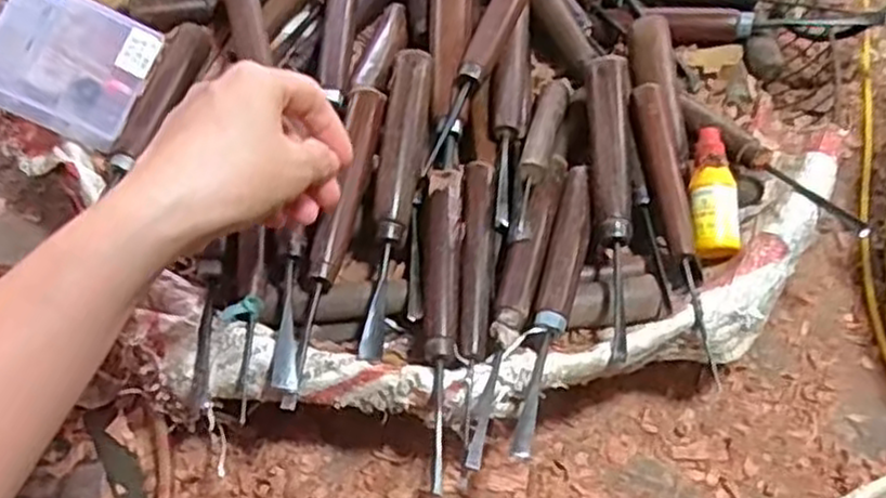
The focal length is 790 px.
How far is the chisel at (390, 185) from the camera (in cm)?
43.0
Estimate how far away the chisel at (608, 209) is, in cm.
43.8
